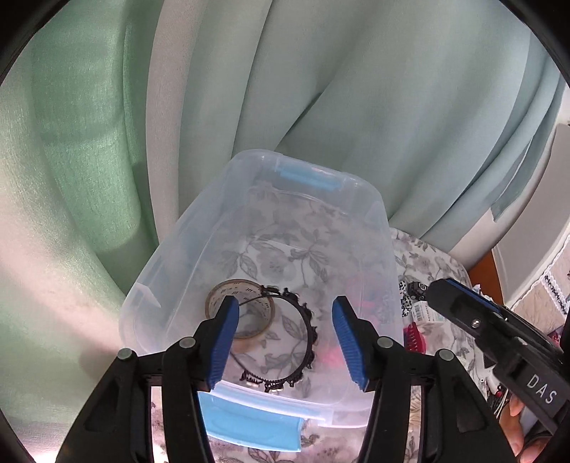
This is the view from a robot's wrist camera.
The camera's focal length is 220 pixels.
From the lens, point (x=316, y=79) is about 11.2 inches away.
Relative to the camera, point (x=346, y=326) sits at a depth of 3.5 inches.
In this image, the depth of point (x=110, y=289) is roughly 6.5 inches.
